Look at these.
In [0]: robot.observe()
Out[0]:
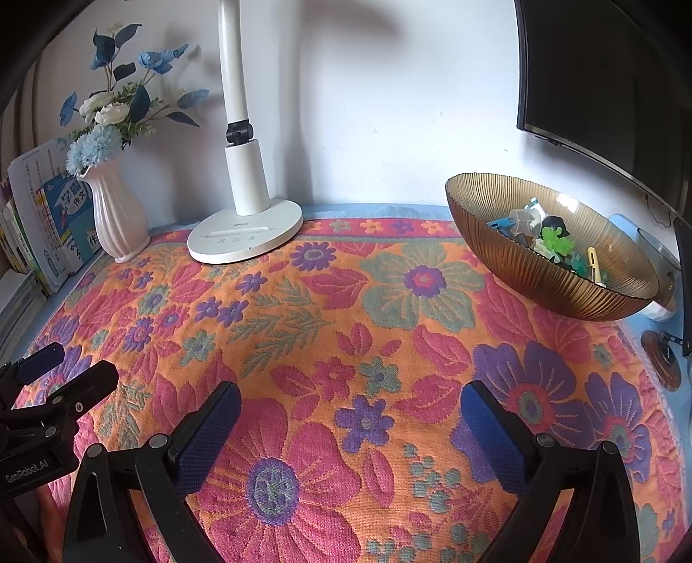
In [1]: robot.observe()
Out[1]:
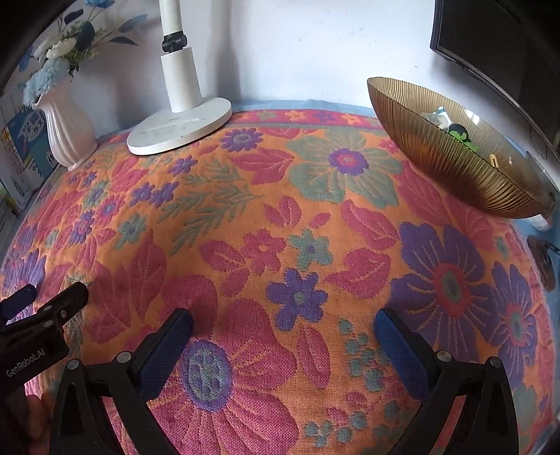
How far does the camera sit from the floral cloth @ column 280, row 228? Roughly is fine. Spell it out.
Six inches
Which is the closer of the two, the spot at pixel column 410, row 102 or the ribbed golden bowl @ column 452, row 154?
The ribbed golden bowl @ column 452, row 154
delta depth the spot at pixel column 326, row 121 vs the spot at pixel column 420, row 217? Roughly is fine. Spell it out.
Three inches
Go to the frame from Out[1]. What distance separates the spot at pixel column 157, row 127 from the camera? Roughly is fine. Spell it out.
Nine inches
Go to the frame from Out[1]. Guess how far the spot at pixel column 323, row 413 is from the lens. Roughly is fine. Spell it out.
Three inches
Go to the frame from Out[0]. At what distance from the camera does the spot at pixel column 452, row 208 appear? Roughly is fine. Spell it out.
Eight inches
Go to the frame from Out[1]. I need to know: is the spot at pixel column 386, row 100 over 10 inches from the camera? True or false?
False
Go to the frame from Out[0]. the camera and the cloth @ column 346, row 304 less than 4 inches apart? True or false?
False
